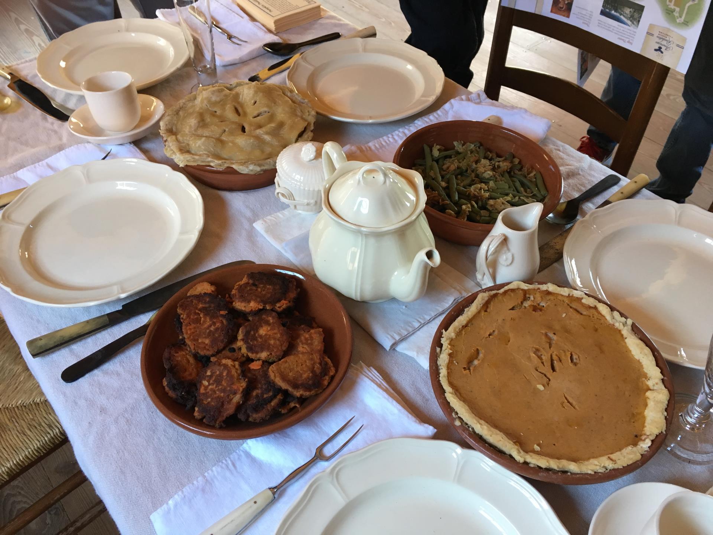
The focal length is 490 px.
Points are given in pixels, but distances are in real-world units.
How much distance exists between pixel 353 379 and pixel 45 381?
1.41 feet

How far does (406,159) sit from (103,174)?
0.58m

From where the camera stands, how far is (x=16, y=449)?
0.92 meters

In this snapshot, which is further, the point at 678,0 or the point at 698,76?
the point at 698,76

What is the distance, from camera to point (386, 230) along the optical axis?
642 mm

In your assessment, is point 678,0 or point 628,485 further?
point 678,0

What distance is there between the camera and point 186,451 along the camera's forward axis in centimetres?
61

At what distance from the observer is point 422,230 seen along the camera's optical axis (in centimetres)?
72

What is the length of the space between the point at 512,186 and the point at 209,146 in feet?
1.87

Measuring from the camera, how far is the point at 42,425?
37.4 inches

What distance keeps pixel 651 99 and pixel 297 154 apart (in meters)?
0.87

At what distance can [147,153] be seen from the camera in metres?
1.04

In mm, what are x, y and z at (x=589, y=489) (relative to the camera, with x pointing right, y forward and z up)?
(275, 579, -262)

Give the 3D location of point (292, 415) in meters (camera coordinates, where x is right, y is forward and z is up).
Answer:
(-0.08, 0.60, -0.18)

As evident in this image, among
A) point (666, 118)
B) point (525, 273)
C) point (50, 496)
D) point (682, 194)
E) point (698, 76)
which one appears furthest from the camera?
point (666, 118)

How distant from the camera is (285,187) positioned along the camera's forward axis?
0.86 m

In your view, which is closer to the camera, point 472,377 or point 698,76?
point 472,377

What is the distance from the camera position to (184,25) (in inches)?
45.6

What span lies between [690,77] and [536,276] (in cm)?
114

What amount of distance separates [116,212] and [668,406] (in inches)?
35.7

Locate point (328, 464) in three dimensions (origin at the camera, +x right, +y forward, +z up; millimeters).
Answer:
(-34, 600, -241)

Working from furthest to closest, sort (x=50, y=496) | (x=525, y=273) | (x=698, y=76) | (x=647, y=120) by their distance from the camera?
(x=698, y=76), (x=647, y=120), (x=50, y=496), (x=525, y=273)

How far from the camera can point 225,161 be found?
35.3 inches
